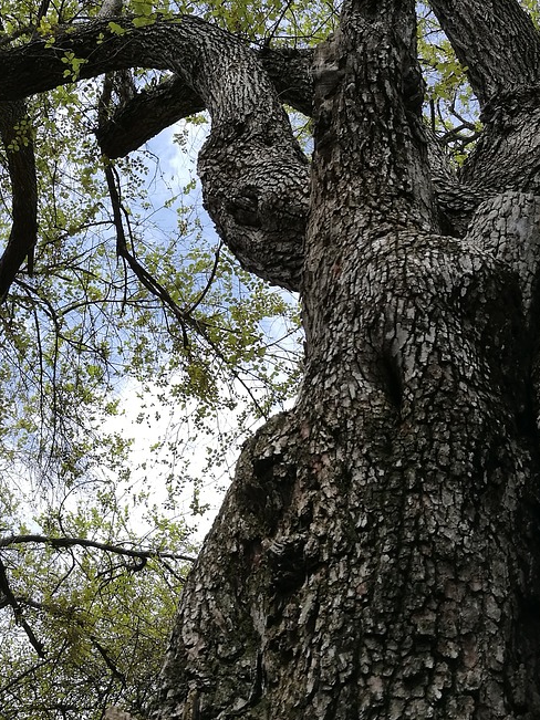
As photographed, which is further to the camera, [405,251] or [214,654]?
[405,251]

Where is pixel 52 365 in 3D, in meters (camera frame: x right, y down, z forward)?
(-2.29, 0.05, 9.29)

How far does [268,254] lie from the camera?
168 inches

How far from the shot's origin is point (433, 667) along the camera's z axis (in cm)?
220

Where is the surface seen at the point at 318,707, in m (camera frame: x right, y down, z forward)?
(0.11, 0.81, 2.21)

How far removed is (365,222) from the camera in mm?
3579

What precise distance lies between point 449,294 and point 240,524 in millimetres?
1072

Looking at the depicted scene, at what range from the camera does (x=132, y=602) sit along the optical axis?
9.86 metres

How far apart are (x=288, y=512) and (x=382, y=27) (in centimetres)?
248

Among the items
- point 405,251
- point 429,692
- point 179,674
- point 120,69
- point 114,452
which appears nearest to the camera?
point 429,692

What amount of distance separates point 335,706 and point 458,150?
7.10 meters

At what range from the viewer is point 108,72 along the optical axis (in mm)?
6721

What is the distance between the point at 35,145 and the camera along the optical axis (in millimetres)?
7564

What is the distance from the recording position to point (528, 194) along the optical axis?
367 cm

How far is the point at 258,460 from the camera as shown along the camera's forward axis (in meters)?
2.91

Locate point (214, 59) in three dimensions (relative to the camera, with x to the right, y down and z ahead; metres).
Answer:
(-0.34, -1.83, 5.29)

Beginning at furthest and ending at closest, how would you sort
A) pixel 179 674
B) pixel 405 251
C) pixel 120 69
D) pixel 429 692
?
pixel 120 69 > pixel 405 251 > pixel 179 674 > pixel 429 692

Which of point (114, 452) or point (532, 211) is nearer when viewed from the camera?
point (532, 211)

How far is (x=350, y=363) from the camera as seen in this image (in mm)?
3011

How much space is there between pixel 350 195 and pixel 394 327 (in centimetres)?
92

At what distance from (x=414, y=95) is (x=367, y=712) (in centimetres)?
288

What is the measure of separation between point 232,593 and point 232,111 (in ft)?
9.64
